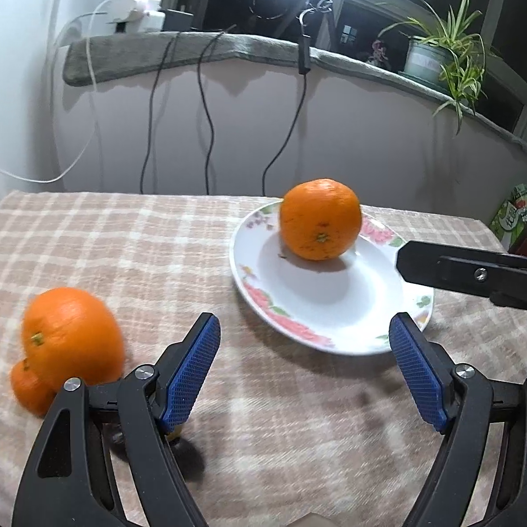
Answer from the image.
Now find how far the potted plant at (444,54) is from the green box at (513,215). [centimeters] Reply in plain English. Straight-line distance, the green box to the potted plant: 54.0 cm.
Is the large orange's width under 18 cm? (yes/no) Yes.
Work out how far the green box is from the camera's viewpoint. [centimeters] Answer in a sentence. In camera coordinates, the green box has a depth of 68.3 cm.
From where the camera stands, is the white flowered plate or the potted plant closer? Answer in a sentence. From the camera's viewpoint, the closer of the white flowered plate and the potted plant is the white flowered plate.
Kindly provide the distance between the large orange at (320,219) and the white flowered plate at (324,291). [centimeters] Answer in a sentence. The direct distance between the large orange and the white flowered plate works out to 6.2 cm.
